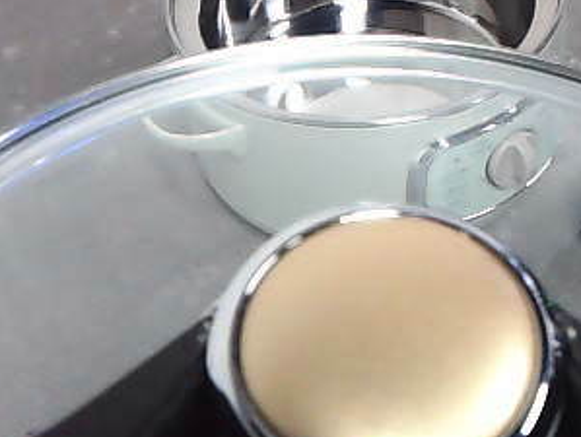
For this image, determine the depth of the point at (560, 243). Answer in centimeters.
Its depth is about 51.2 centimeters.
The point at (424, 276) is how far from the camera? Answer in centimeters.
It's about 10.4 centimeters away.
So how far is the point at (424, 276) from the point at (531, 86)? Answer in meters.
Straight line: 0.097 meters.
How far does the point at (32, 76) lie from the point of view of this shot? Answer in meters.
I'd estimate 0.711 meters.
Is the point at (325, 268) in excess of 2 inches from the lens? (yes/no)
yes
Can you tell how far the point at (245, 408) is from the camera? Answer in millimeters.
Depth: 98 millimeters.
